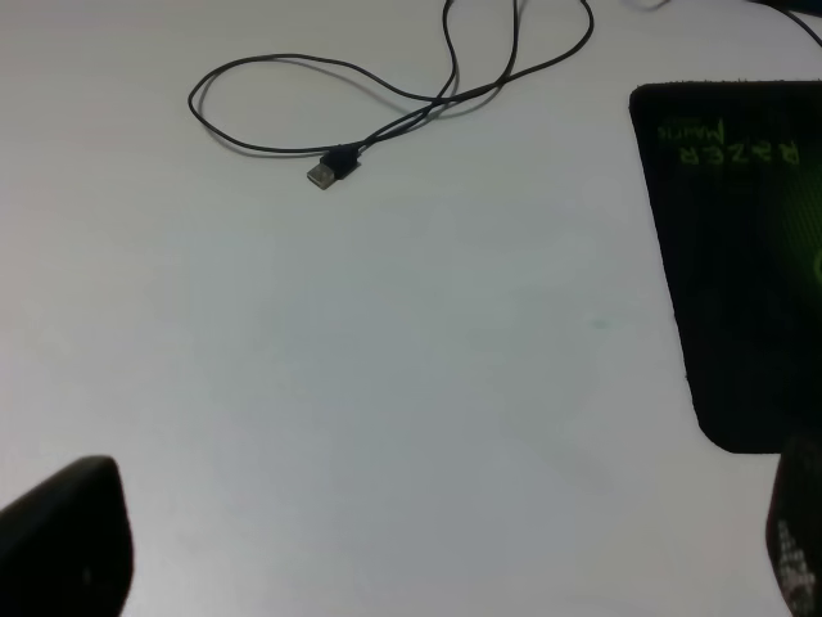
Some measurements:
| TCP to the USB plug at pixel (328, 169) along tool axis | 35 cm |
| the USB plug at pixel (328, 169) L-R distance from jaws | 5 cm to the left |
